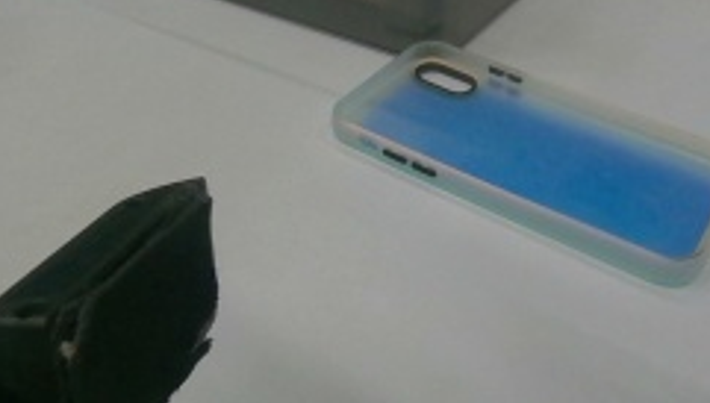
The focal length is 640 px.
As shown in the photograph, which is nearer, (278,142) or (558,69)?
(278,142)

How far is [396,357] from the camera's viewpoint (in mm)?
182

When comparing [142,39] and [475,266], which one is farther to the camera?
[142,39]

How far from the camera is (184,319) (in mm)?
83

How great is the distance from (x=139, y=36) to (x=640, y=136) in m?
0.242

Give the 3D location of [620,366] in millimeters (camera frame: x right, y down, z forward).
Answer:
(74, 46, 174)

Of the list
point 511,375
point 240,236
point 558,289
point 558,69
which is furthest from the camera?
point 558,69

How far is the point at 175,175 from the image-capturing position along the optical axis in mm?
247

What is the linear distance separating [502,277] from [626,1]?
0.218 meters

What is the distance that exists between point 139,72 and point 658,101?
23.3cm

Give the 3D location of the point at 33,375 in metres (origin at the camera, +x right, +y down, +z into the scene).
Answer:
(-0.030, 0.016, 0.063)

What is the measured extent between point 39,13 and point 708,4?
1.184 feet

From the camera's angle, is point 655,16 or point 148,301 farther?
point 655,16

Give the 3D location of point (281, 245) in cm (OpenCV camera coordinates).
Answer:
(-2.4, 1.4, 21.6)

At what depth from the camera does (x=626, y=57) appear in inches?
11.56

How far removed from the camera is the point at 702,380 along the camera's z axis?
168mm

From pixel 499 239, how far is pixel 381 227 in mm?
40

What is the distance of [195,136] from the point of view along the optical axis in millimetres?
264

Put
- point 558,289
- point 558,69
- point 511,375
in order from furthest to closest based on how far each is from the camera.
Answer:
1. point 558,69
2. point 558,289
3. point 511,375

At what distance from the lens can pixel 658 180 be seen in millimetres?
225

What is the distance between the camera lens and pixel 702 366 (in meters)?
0.172

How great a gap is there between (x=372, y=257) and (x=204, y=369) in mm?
61

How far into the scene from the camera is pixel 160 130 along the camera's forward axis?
0.268 m
